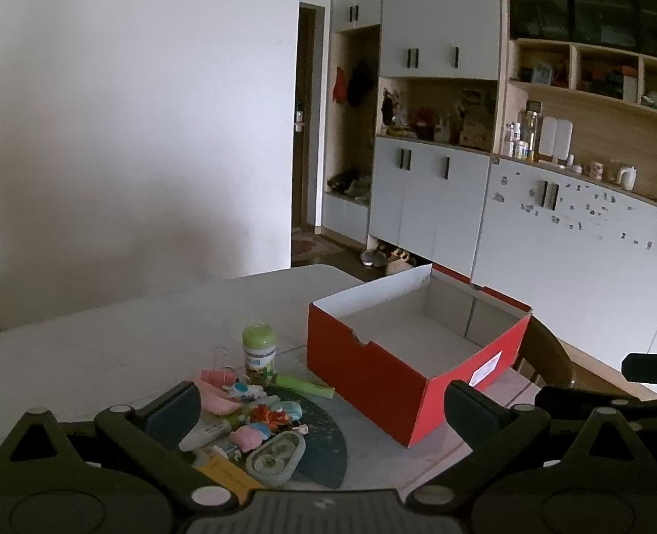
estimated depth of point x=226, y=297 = 0.732 m
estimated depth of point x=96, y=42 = 0.910 m
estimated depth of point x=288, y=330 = 0.643 m
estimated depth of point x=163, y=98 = 1.134 m
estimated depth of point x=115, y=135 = 1.075 m
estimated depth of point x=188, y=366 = 0.528 m
